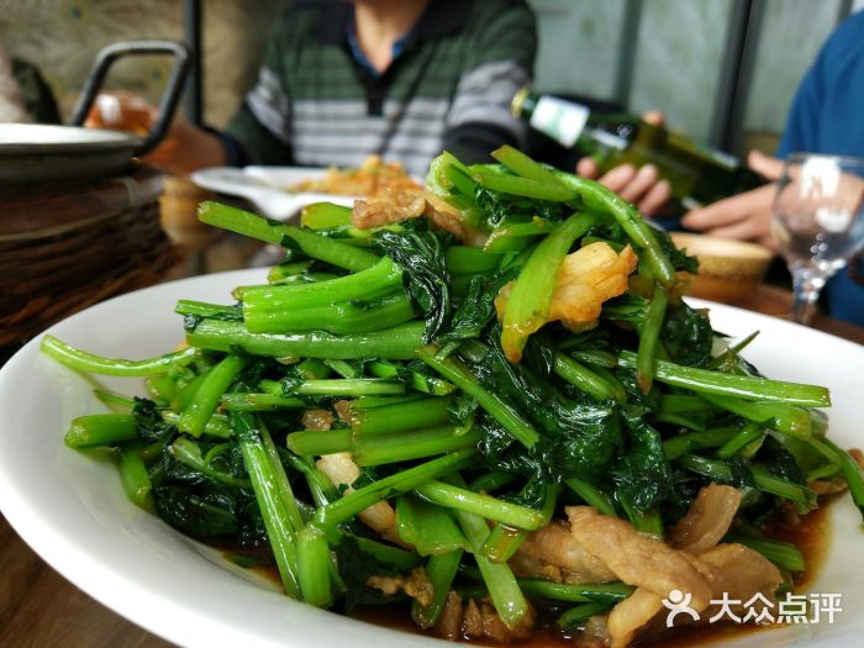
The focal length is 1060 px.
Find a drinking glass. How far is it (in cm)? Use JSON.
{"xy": [817, 221], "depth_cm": 72.4}
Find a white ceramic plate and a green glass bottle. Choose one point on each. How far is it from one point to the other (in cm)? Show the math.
White ceramic plate: at (267, 188), depth ~ 90.4 cm
Green glass bottle: at (638, 147), depth ~ 100.6 cm
Offset across the image ~ 34.2 cm
Depth offset = 100.6 - 90.4 = 10.2 cm
Straight-line distance = sqrt(offset across the image**2 + depth offset**2) = sqrt(34.2**2 + 10.2**2) = 35.7 cm
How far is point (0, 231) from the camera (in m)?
0.57
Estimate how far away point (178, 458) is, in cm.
49.7
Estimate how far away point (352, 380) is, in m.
0.47
